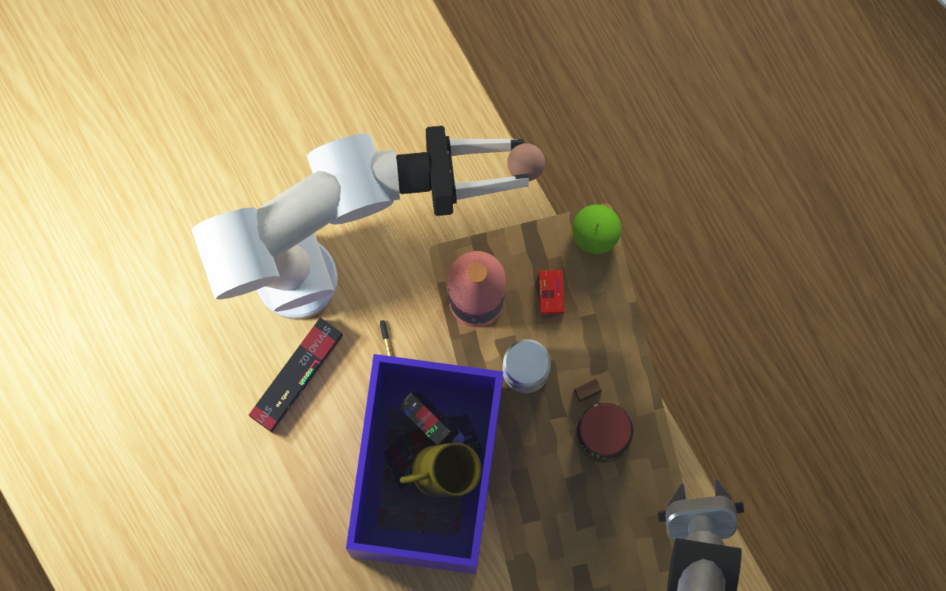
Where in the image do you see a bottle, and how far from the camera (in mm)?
(477, 289), 5019 mm

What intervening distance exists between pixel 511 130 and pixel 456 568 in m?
1.148

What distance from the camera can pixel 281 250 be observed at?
487.0cm

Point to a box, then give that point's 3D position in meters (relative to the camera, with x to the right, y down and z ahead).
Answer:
[551,292], at (0.125, -0.005, 5.273)

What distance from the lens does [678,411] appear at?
5.958m

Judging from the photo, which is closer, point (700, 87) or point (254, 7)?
point (254, 7)

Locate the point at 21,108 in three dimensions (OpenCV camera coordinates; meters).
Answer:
(-0.727, -0.301, 5.336)

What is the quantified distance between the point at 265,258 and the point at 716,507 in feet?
2.579

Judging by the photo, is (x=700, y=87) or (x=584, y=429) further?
(x=700, y=87)

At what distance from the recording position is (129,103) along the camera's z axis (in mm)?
5338

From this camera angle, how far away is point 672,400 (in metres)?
5.961

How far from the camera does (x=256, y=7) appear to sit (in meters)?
5.359

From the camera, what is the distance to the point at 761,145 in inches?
237.18

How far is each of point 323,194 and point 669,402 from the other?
49.83 inches

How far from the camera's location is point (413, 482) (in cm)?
516.7

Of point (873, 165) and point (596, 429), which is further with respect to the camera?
point (873, 165)

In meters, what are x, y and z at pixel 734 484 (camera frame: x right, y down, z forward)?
(0.468, 0.338, 5.941)

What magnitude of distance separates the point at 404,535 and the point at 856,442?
107.3cm

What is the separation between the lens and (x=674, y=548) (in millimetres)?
4877
